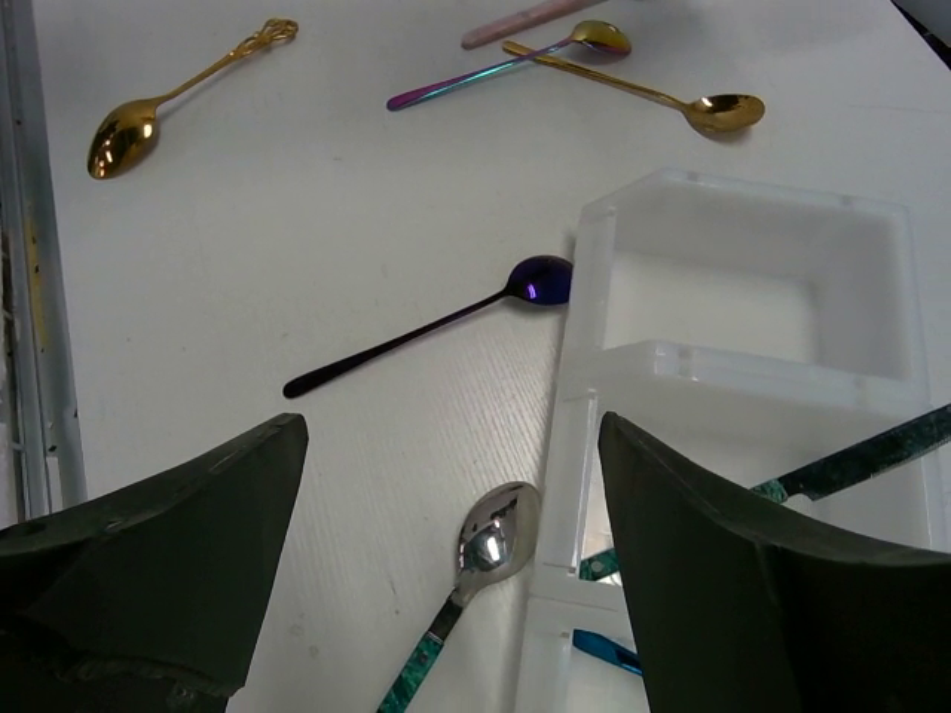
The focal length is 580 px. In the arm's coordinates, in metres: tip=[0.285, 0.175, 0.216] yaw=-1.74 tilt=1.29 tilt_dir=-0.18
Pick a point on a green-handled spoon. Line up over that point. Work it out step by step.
Green-handled spoon: at (500, 528)
Spot straight below the gripper: (453, 532)
Gap right in the picture ≈ 0.027 m
Gap up in the picture ≈ 0.003 m
Picture right, in the arm's axes = (cos(yaw), sin(yaw)) = (cos(-1.74), sin(-1.74)) = (-0.168, -0.986)
Picture up, in the arm's axes = (-sin(yaw), cos(yaw)) = (0.986, -0.168)
Move = gap right × picture right + gap up × picture up = 0.027 × (-0.168, -0.986) + 0.003 × (0.986, -0.168) = (-0.002, -0.027) m
Target = tip + move = (0.285, 0.175) + (-0.002, -0.027) = (0.283, 0.148) m
Distance to move = √((-0.002)² + (-0.027)²) = 0.027 m
Already lined up (within 0.02 m)? 0.027 ≥ 0.02, so no
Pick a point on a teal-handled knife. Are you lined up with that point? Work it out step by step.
Teal-handled knife: at (913, 438)
Spot straight below the gripper: (453, 532)
Gap right in the picture ≈ 0.219 m
Gap up in the picture ≈ 0.034 m
Picture right, in the arm's axes = (cos(yaw), sin(yaw)) = (cos(-1.74), sin(-1.74)) = (-0.168, -0.986)
Picture up, in the arm's axes = (-sin(yaw), cos(yaw)) = (0.986, -0.168)
Move = gap right × picture right + gap up × picture up = 0.219 × (-0.168, -0.986) + 0.034 × (0.986, -0.168) = (-0.003, -0.222) m
Target = tip + move = (0.285, 0.175) + (-0.003, -0.222) = (0.282, -0.047) m
Distance to move = √((-0.003)² + (-0.222)²) = 0.222 m
Lined up (within 0.02 m)? 0.222 ≥ 0.02, so no
